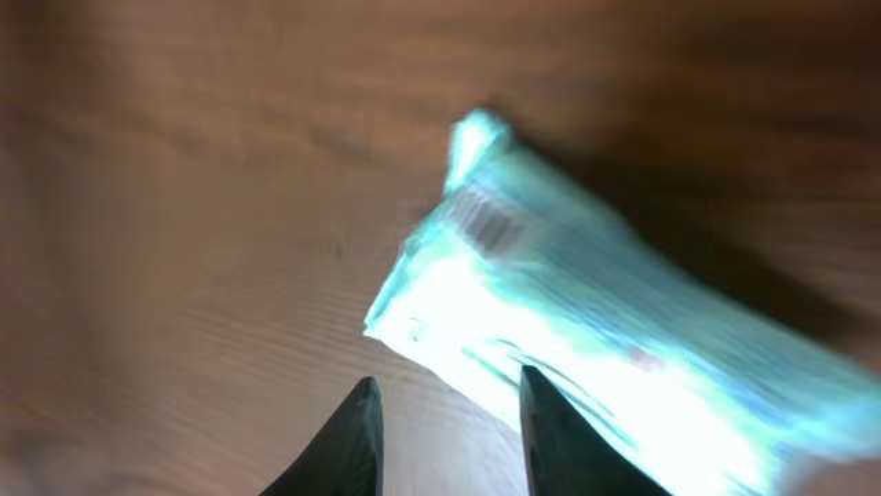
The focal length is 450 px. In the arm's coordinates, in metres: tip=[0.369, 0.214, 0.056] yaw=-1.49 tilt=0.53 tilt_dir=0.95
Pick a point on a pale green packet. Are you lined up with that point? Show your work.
Pale green packet: at (527, 283)
Going straight down, the gripper lands at: (495, 350)
Error right in the picture ≈ 0.010 m
Error up in the picture ≈ 0.021 m
Picture right, in the arm's axes = (cos(yaw), sin(yaw)) = (cos(-1.49), sin(-1.49)) = (0.081, -0.997)
Picture up, in the arm's axes = (-sin(yaw), cos(yaw)) = (0.997, 0.081)
Move = error right × picture right + error up × picture up = 0.010 × (0.081, -0.997) + 0.021 × (0.997, 0.081) = (0.022, -0.008) m
New position = tip + move = (0.369, 0.214) + (0.022, -0.008) = (0.391, 0.206) m
Distance to move = √(0.022² + (-0.008)²) = 0.023 m
Lined up (within 0.02 m)? 0.023 ≥ 0.02, so no
